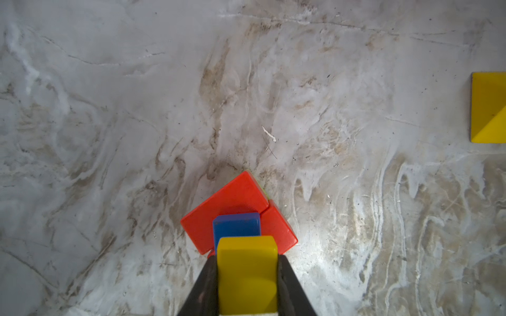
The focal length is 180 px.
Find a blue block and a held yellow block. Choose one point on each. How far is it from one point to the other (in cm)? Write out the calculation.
Blue block: pixel (236, 224), depth: about 11.1 cm
Held yellow block: pixel (247, 273), depth: about 8.6 cm
Offset in the image plane: about 1.6 cm
Depth offset = 11.1 - 8.6 = 2.5 cm
Straight-line distance = sqrt(offset in the image plane^2 + depth offset^2) = sqrt(1.6^2 + 2.5^2) = 3.0 cm
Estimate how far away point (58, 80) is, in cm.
18.3
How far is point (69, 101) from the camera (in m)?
0.182
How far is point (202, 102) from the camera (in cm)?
17.3
